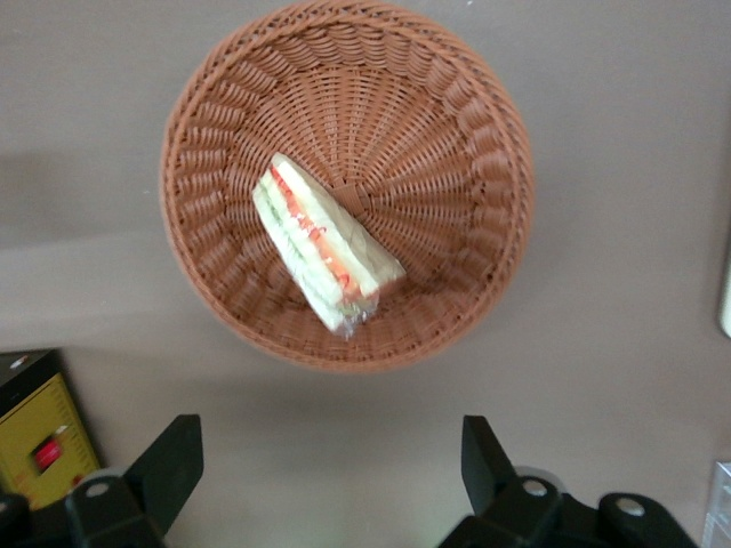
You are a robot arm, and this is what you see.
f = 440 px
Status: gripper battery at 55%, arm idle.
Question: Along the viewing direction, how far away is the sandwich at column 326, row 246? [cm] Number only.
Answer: 31.2

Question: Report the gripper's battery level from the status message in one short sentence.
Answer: The gripper battery is at 55%.

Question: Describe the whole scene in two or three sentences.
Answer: A round, reddish-brown wicker basket sits on a plain grey surface with a wrapped triangular sandwich inside it. Two black gripper fingers reach in from the bottom edge, and part of a yellow and black object with a red patch shows at the lower left. Pale or clear objects are partly visible at the right edge.

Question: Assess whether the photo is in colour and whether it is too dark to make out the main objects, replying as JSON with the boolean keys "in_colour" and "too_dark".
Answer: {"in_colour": true, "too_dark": false}

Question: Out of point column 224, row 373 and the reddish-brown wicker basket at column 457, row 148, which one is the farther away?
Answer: point column 224, row 373

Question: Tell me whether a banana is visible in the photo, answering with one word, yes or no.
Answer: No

